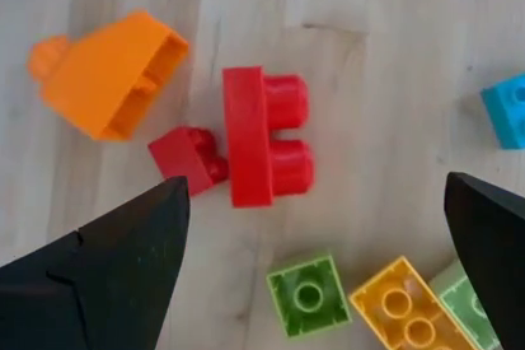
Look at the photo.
Input: If a zoomed-in crop is centered on the orange block @ x=112, y=73 and I want it on the red block @ x=265, y=139 instead, which way do I slide the crop, left or right?
Output: Right.
Input: If this picture were rotated 90 degrees counterclockwise, which of the red block @ x=265, y=139 or the orange block @ x=112, y=73 would be further left?
Output: The orange block.
Input: Tap the orange block @ x=112, y=73 on its right side, camera view. Does the orange block @ x=112, y=73 end up farther or closer, relative to the red block @ x=265, y=139?
Output: Farther.
Input: If a horizontal line sweeps up the photo from its bottom edge, which would it touch first, the red block @ x=265, y=139 or the orange block @ x=112, y=73?
Output: The red block.
